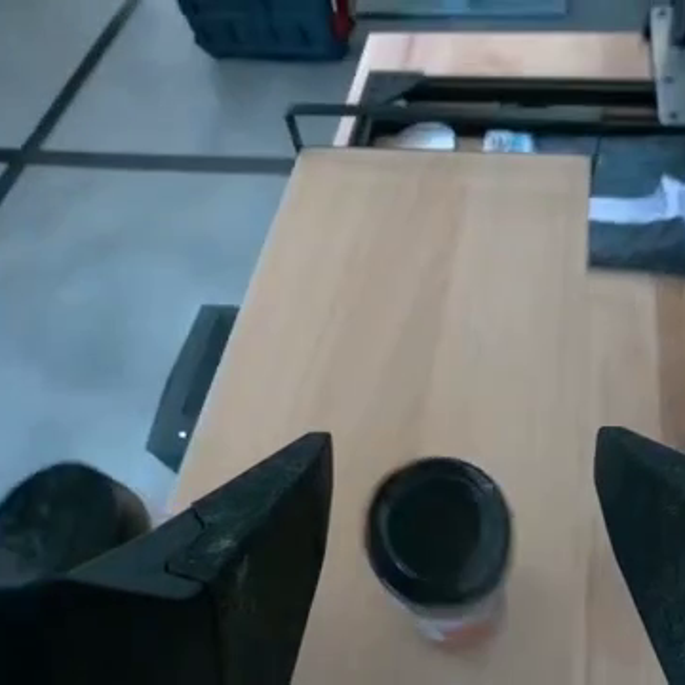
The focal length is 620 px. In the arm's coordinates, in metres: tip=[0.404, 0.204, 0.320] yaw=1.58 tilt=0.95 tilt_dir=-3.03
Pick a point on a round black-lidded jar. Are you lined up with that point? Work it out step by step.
Round black-lidded jar: at (436, 535)
Spot straight below the gripper: (482, 569)
Error right in the image ≈ -0.013 m
Error up in the image ≈ 0.009 m
Image right, in the arm's axes = (cos(yaw), sin(yaw)) = (cos(1.58), sin(1.58)) = (-0.009, 1.000)
Image up, in the arm's axes = (-sin(yaw), cos(yaw)) = (-1.000, -0.009)
Move = error right · image right + error up · image up = -0.013 · (-0.009, 1.000) + 0.009 · (-1.000, -0.009) = (-0.009, -0.013) m
New position = tip + move = (0.404, 0.204) + (-0.009, -0.013) = (0.395, 0.191) m
Length of the move = √((-0.009)² + (-0.013)²) = 0.016 m
Lined up (within 0.02 m)? 0.016 < 0.02, so yes
